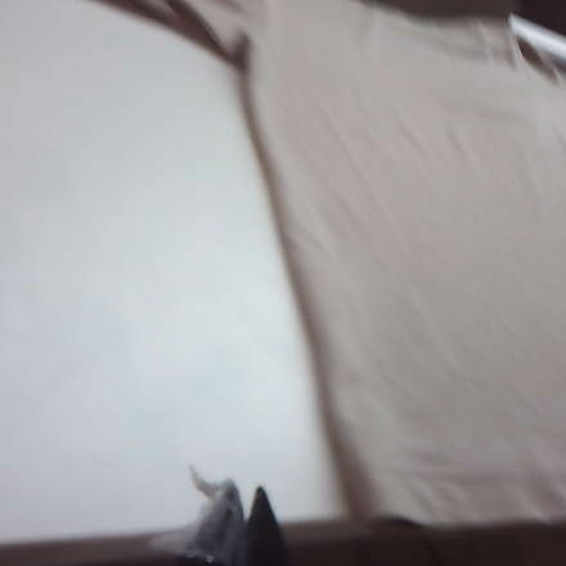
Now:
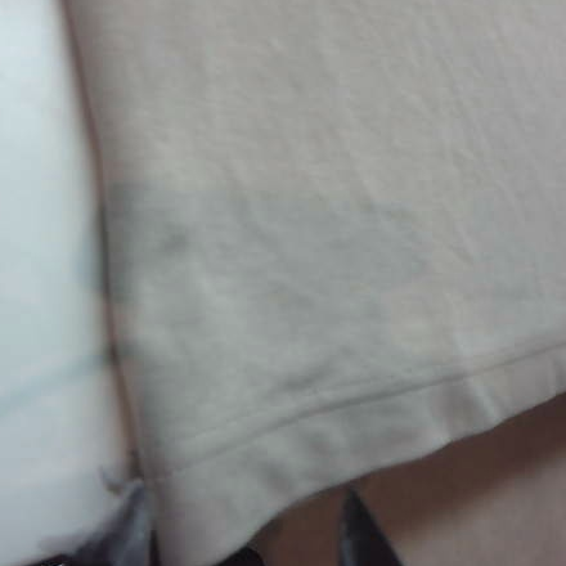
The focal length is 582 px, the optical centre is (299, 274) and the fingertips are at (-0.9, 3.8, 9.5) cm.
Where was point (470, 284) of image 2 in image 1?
[541, 428]
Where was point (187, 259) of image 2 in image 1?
[361, 389]
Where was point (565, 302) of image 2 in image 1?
out of view
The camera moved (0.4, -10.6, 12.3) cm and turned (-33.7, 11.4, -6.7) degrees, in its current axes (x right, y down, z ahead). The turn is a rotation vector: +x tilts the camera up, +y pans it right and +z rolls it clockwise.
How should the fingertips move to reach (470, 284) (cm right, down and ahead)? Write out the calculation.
In image 1: (541, 428)
Lens distortion: small
Without the rotation = (541, 428) rotated by (33.7, -11.4, 6.7) degrees = (415, 96)
Disparity in y = 96 - 284 = -188 px
Pixels from centre = 96 - 274 = -178 px
Depth = (focal length * move down - pixels from centre * move ahead) / disparity = (582 * (-10.6) - (-178) * 12.3) / (-188) = (-6169.2 - (-2189.4)) / (-188) = -3979.8 / (-188) = 21.2 cm
Right of the camera = (x - centre x) * depth / focal length = (470 - 299) * 21.2 / 582 = 6.2 cm
Down from the camera = (y - centre y) * depth / focal length = (284 - 274) * 21.2 / 582 = 0.4 cm
Offset = (right, down, depth) - fingertips = (6.2, 0.4, 21.2) - (-0.9, 3.8, 9.5) = (7.1, -3.4, 11.7) cm
Between the fingers? no
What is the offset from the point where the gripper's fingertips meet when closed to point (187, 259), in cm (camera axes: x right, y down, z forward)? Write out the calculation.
In image 1: (361, 389)
Lens distortion: small
Without the rotation = (361, 389) rotated by (33.7, -11.4, 6.7) degrees = (249, 32)
Disparity in y = 32 - 259 = -227 px
Pixels from centre = 32 - 274 = -242 px
Depth = (focal length * move down - pixels from centre * move ahead) / disparity = (582 * (-10.6) - (-242) * 12.3) / (-227) = (-6169.2 - (-2976.6)) / (-227) = -3192.6 / (-227) = 14.1 cm
Right of the camera = (x - centre x) * depth / focal length = (187 - 299) * 14.1 / 582 = -2.7 cm
Down from the camera = (y - centre y) * depth / focal length = (259 - 274) * 14.1 / 582 = -0.4 cm
Offset = (right, down, depth) - fingertips = (-2.7, -0.4, 14.1) - (-0.9, 3.8, 9.5) = (-1.8, -4.2, 4.6) cm
Between the fingers? no
